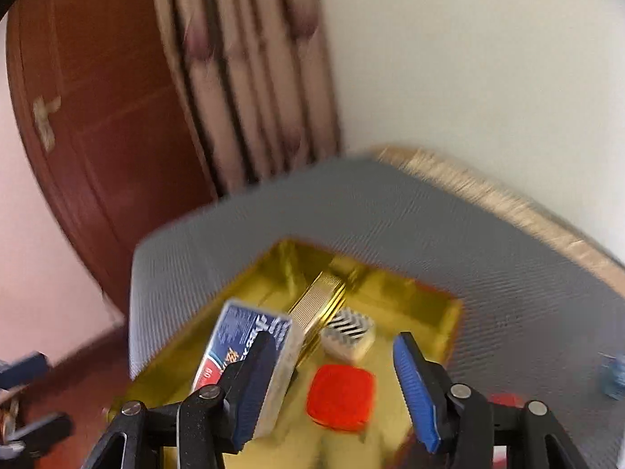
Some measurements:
Q: Where along the depth axis is the ribbed gold box seen at (x=319, y=297), counting from the camera?
A: Somewhere near 24.1 cm.
Q: Jaw opening for the chevron-patterned block seen at (x=348, y=332)?
A: About 3.8 cm across.
Q: Where along the depth axis is the red-orange case seen at (x=341, y=397), counting from the camera?
A: 17.7 cm or so.
Q: Work out how far the chevron-patterned block seen at (x=348, y=332) is from the red-orange case seen at (x=341, y=397).
A: Approximately 4.9 cm.
